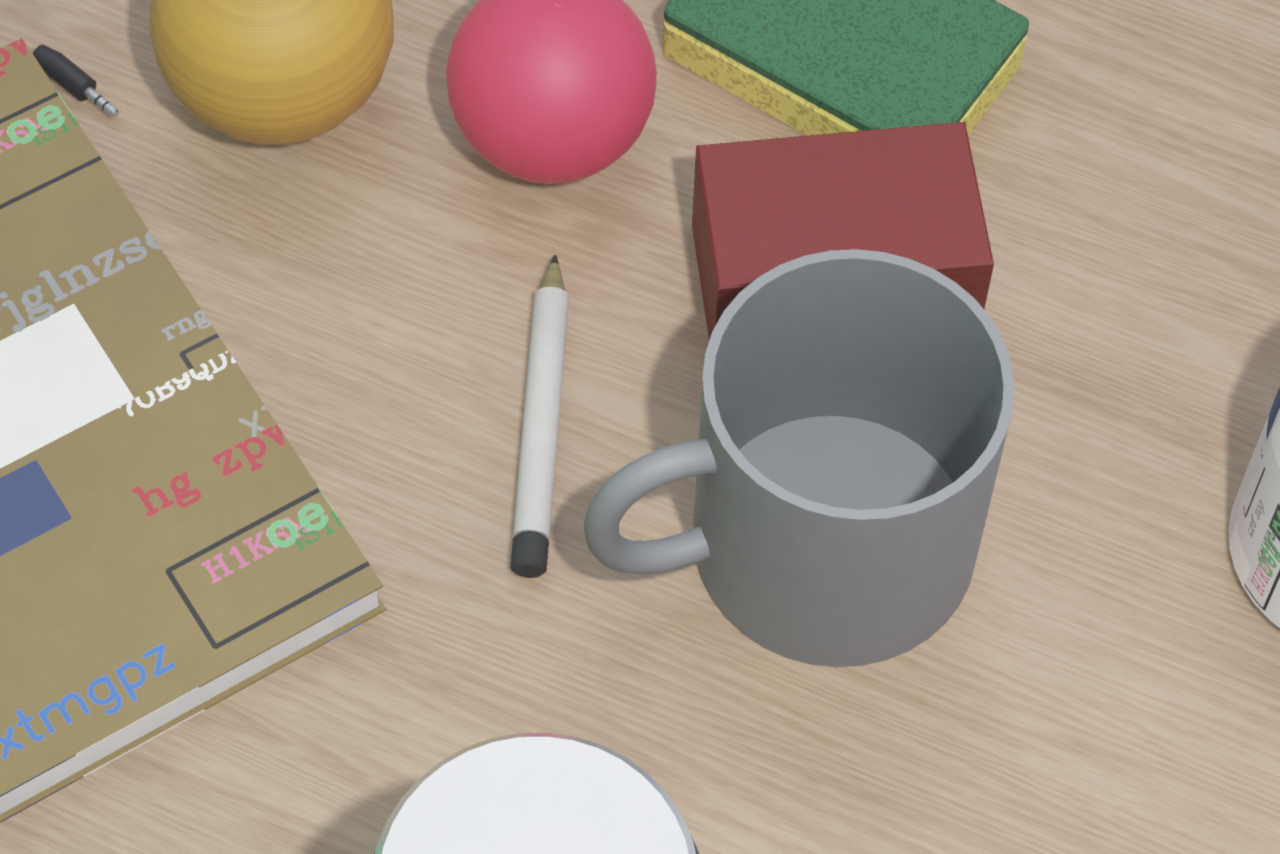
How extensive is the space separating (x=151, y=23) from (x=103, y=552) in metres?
0.175

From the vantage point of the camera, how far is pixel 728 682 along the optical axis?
926mm

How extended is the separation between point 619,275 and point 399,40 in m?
0.117

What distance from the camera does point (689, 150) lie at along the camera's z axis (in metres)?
1.018

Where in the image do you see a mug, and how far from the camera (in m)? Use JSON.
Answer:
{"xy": [839, 429], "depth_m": 0.964}

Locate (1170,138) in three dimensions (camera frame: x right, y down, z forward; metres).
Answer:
(0.174, -0.094, 1.023)

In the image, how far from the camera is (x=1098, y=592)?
3.091 feet

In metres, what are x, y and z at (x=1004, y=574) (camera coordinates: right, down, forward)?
(0.110, 0.045, 0.945)

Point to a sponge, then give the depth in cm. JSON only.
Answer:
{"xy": [852, 58], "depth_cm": 100.6}

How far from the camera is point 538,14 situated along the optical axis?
962mm

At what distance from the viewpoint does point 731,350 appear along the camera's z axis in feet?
2.933

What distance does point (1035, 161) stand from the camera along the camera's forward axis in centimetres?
101.8

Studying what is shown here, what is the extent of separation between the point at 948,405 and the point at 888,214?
65mm

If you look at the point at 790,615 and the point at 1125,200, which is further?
the point at 1125,200

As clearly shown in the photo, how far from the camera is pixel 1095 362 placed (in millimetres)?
981

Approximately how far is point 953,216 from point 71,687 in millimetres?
299

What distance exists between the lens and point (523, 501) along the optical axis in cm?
94.3
